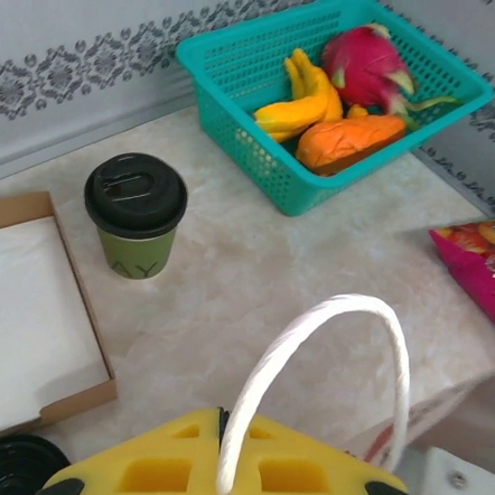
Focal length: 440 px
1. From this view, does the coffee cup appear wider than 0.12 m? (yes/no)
no
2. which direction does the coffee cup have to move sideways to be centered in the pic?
right
